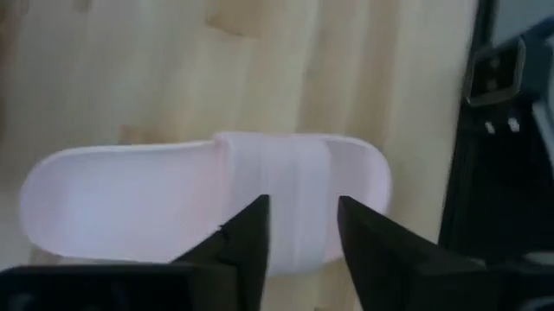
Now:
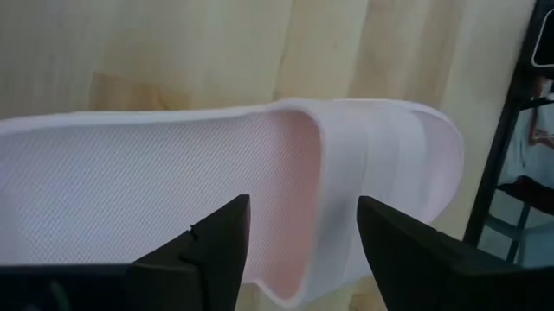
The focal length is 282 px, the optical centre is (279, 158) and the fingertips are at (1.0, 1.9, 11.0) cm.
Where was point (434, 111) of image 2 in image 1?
[354, 140]
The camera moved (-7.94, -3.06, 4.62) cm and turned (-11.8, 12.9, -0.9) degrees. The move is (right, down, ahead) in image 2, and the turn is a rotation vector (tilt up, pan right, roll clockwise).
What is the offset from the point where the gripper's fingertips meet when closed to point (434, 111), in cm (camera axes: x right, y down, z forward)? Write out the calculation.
Match in image 1: (354, 140)
Lens distortion: small
With the camera's turn undone = (354, 140) rotated by (11.8, -12.9, 0.9) degrees = (291, 82)
Shift in x = 291 - 434 = -143 px
Pixels from centre = 291 - 279 = 12 px
Depth = (focal length × move right - pixels from centre × move ahead) / shift = (282 × (-7.94) - 12 × 4.62) / (-143) = (-2239.08 - 55.44) / (-143) = -2294.52 / (-143) = 16.0 cm
Right of the camera = (x - centre x) × depth / focal length = (434 - 279) × 16.0 / 282 = 8.8 cm
Down from the camera = (y - centre y) × depth / focal length = (111 - 158) × 16.0 / 282 = -2.7 cm
Offset = (right, down, depth) - fingertips = (8.8, -2.7, 16.0) - (1.0, 1.9, 11.0) = (7.8, -4.6, 5.0) cm
Between the fingers? no
